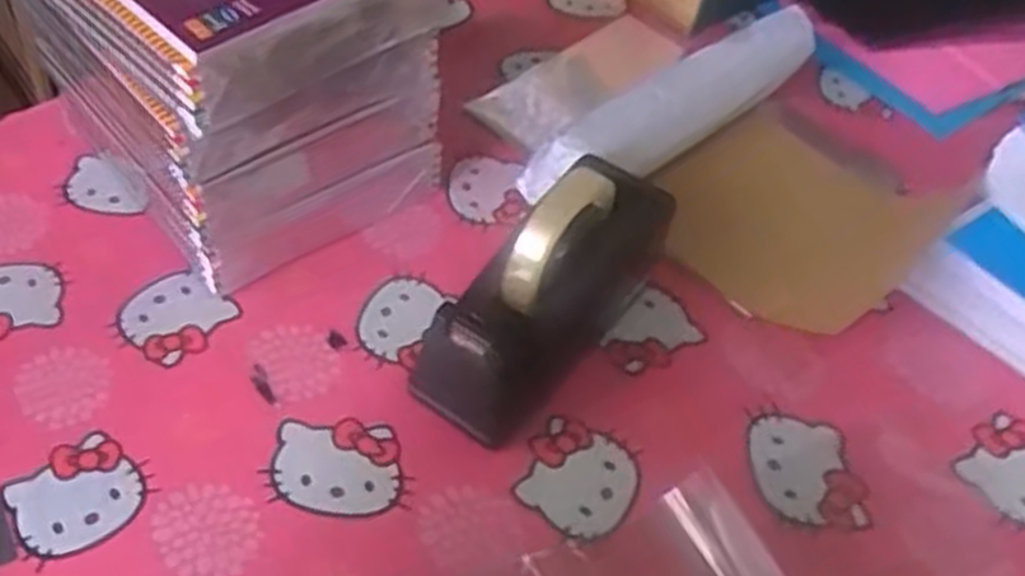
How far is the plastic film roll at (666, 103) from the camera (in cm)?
83.0
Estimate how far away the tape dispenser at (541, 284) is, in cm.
67.7
